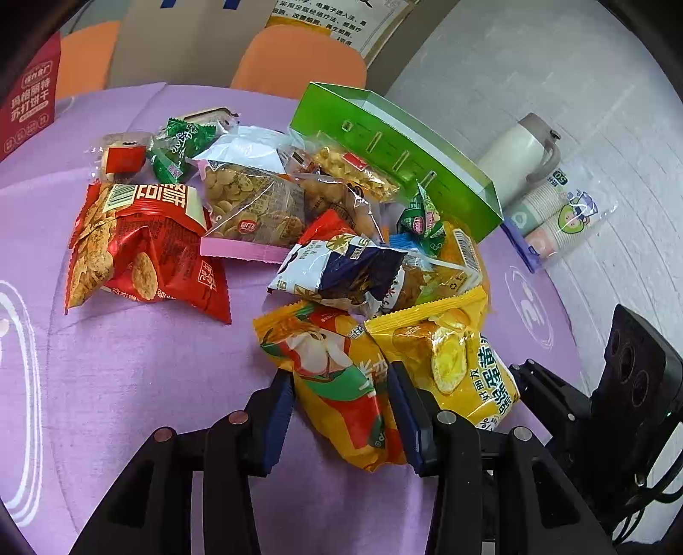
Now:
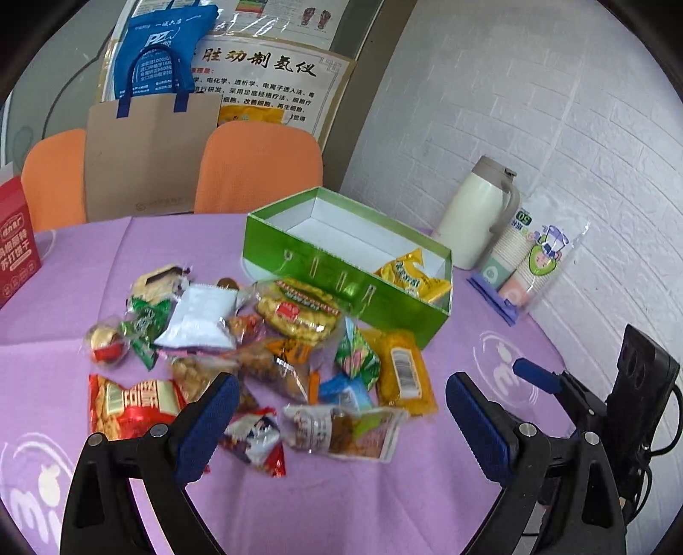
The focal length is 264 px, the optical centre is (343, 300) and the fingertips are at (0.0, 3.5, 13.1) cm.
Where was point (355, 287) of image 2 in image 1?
[410, 174]
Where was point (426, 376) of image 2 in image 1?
[484, 265]
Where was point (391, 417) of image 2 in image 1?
[463, 276]
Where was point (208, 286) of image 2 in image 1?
[260, 128]
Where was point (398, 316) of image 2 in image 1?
[453, 208]
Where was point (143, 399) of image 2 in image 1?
[165, 195]
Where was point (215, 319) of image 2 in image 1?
[273, 145]
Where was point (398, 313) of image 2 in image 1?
[453, 205]
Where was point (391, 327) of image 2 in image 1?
[448, 214]
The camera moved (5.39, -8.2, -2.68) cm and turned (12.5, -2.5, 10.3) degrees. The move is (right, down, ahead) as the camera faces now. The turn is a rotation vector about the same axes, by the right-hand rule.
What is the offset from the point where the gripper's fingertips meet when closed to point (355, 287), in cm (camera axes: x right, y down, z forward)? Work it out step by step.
In image 1: (410, 174)
Lens distortion: too large to triangulate
Depth: about 30.5 cm
Right of the camera = (x - centre x) * depth / focal length = (355 - 343) * 30.5 / 264 = 1.4 cm
Down from the camera = (y - centre y) * depth / focal length = (287 - 300) * 30.5 / 264 = -1.5 cm
From the fingertips = (right, down, depth) - fingertips = (1.4, -1.5, 30.5) - (0.0, 3.5, 13.1) = (1.4, -5.0, 17.4) cm
Would closing now pinch that exact spot? no
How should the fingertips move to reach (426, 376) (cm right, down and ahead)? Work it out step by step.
In image 1: (484, 265)
Lens distortion: too large to triangulate
Depth: about 24.1 cm
Right of the camera: about 8.1 cm
Down from the camera: about 7.4 cm
From the fingertips = (right, down, depth) - fingertips = (8.1, 7.4, 24.1) - (0.0, 3.5, 13.1) = (8.1, 3.9, 11.0) cm
Would closing now pinch that exact spot? no
